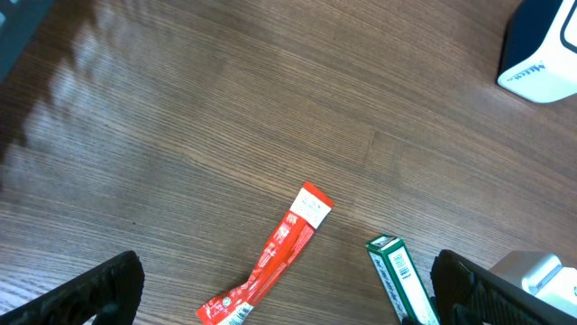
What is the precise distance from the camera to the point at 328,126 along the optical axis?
0.291 metres

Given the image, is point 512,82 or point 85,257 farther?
point 512,82

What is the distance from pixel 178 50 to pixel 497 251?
397 mm

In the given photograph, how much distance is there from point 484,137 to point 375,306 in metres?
0.232

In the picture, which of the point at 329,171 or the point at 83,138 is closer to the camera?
the point at 83,138

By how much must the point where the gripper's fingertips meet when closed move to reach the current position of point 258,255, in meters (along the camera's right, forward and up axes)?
(-0.026, 0.164, -0.047)

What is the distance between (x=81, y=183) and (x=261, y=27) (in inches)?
8.21

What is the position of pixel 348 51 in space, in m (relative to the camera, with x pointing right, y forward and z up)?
(0.062, 0.307, 0.117)

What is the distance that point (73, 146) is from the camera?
0.755ft

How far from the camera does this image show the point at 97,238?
22.7 cm

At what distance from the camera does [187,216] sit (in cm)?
24.7

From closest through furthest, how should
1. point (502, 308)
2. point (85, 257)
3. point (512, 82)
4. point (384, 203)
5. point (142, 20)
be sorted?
point (502, 308) < point (85, 257) < point (142, 20) < point (384, 203) < point (512, 82)

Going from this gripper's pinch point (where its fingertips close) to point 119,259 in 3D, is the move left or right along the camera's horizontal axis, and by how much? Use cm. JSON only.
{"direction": "left", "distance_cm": 4.9}

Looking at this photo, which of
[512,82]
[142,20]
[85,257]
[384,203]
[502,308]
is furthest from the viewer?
[512,82]

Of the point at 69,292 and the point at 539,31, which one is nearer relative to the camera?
the point at 69,292

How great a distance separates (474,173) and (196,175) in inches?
11.96

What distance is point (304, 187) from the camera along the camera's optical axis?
27.5cm

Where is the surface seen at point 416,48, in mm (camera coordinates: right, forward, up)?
(145, 331, 131)

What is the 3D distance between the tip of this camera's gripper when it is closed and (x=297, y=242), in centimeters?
16.4

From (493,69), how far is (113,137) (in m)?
0.426

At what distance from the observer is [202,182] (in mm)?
253

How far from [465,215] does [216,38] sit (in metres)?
0.320

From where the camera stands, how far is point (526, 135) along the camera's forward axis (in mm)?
362

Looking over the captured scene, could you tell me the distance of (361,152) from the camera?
0.297 m

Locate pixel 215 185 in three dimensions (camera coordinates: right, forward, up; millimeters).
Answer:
(-64, 256, -19)

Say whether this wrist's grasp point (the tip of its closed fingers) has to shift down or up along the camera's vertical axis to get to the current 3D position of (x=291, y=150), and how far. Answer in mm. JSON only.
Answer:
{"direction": "up", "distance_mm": 46}

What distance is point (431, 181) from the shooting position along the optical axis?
31.6 centimetres
